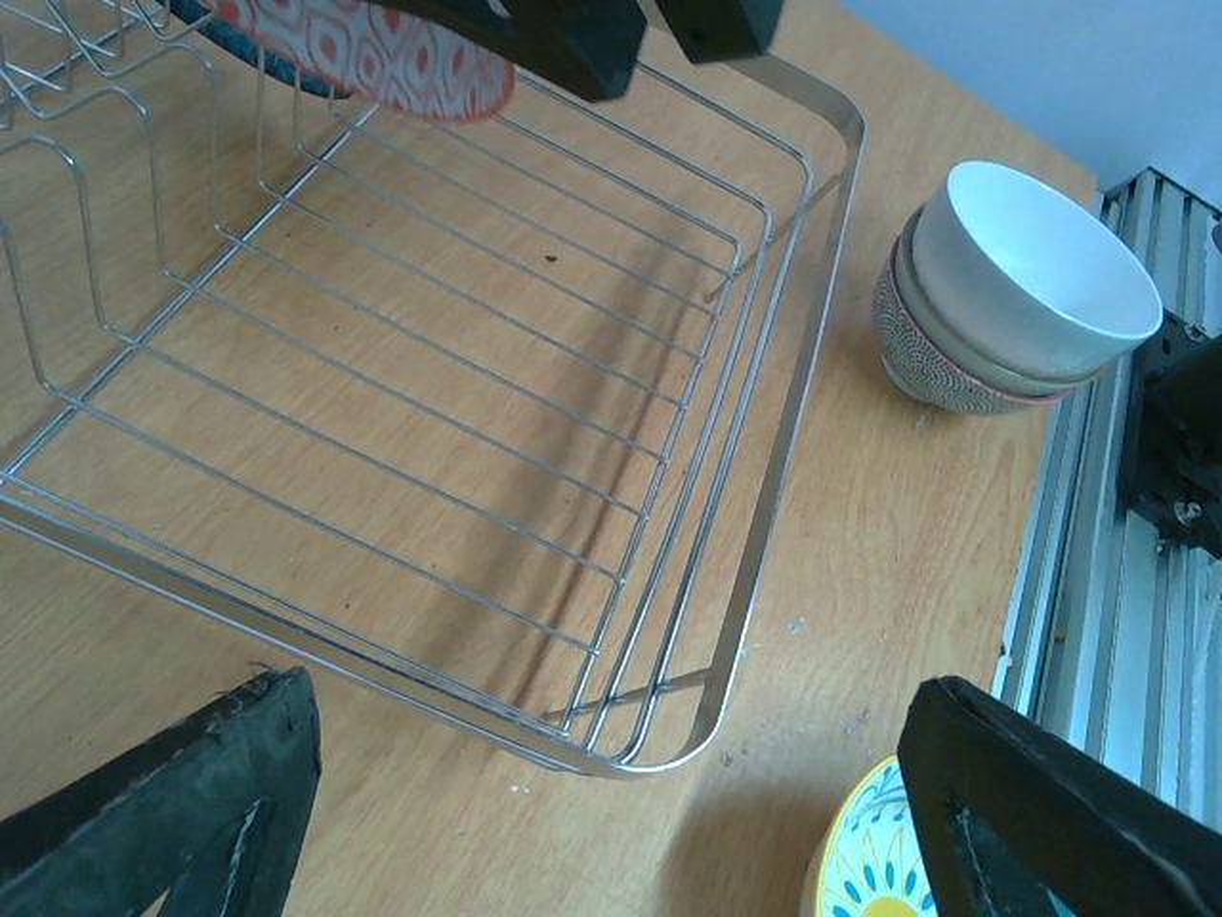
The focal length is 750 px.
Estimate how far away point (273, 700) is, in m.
0.08
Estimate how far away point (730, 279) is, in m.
0.41
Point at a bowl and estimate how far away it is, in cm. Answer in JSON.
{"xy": [1066, 285], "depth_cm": 39.3}
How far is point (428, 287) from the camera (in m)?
0.35
